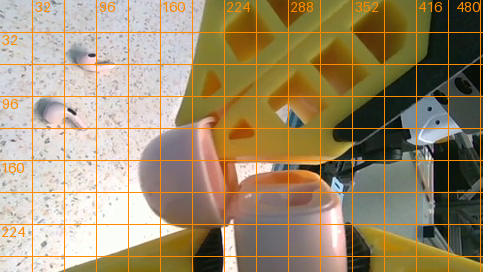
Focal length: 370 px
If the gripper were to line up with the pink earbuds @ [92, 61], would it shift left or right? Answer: Left.
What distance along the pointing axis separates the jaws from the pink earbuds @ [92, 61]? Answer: Roughly 204 mm.
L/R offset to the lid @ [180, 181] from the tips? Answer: 19 mm to the left.
